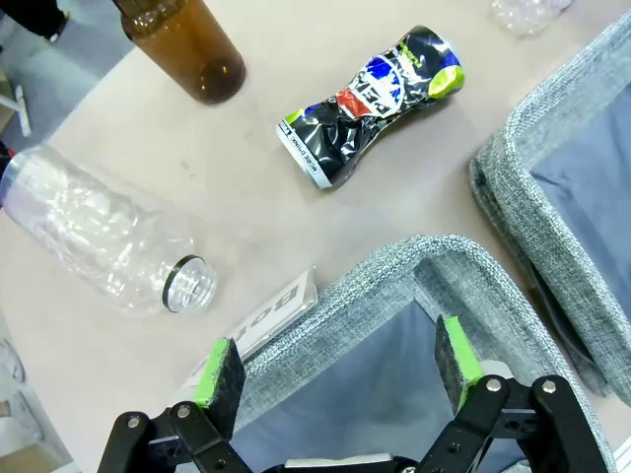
The grey bin at (394,267) lies at a distance from the spot at pixel (340,21) of about 22.8 cm.
The dark crushed can at (370,107) lies at a distance from the spot at pixel (374,326) of about 14.3 cm.
The spot at pixel (100,367) lies at a distance from the spot at pixel (528,289) of about 36.6 cm.
The table at (247,222) lies at a distance from the spot at pixel (432,160) of about 14.3 cm.
The spot at pixel (330,420) lies at a distance from the spot at pixel (406,82) of about 23.7 cm.
The distance between the camera and the dark crushed can at (370,107) comes out to 21.2 cm.
